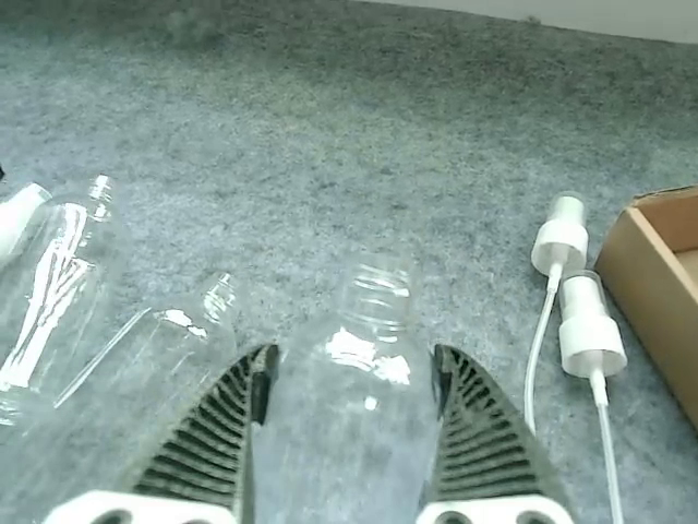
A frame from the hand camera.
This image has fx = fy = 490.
Prompt: Along the viewing direction, how far away is the spot at 410,94? Measure in cm.
Response: 32cm.

Prompt: What's the range from the camera to the spot at 115,344? Measure in cm.
Response: 21cm.

Prompt: Next: the spot at 276,281 or the spot at 226,390, which is closer to the camera?
Response: The spot at 226,390.

Prompt: Looking at this photo, what's the depth of the spot at 293,229? Measure in cm.
Response: 25cm.

Prompt: What's the spatial distance between the spot at 293,229 and the spot at 106,61? Measure in cm.
Response: 21cm.

Prompt: What's the distance to the spot at 99,180 from the camera position? Measure in cm.
Response: 27cm.

Prompt: How far is the spot at 106,61 from me, looking through this camera? Measure in cm.
Response: 34cm.

